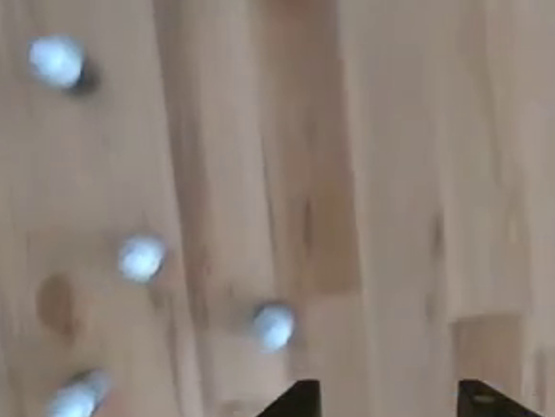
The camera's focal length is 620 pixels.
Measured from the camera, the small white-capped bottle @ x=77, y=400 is 0.279 meters away.
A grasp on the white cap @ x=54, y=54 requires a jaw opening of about 0.024 meters.
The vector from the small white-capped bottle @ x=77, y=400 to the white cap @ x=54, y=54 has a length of 0.150 meters.
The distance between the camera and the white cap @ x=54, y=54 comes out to 0.256 meters.
